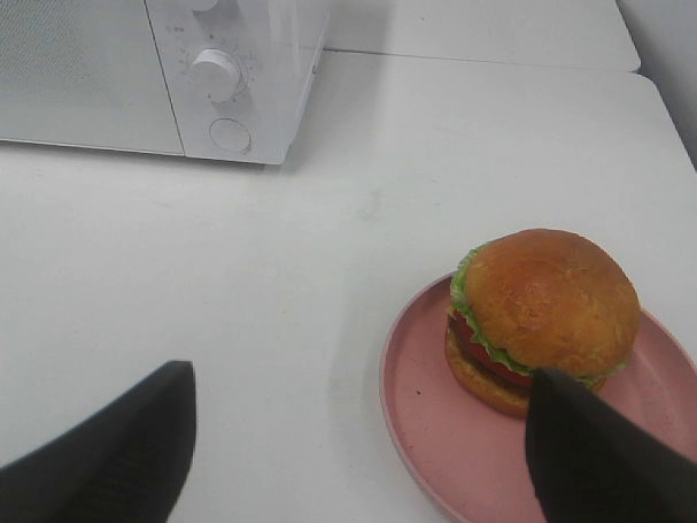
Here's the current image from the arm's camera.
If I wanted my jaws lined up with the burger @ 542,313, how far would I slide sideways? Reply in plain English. Roughly 0.101 metres to the right.
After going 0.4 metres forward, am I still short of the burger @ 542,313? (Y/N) N
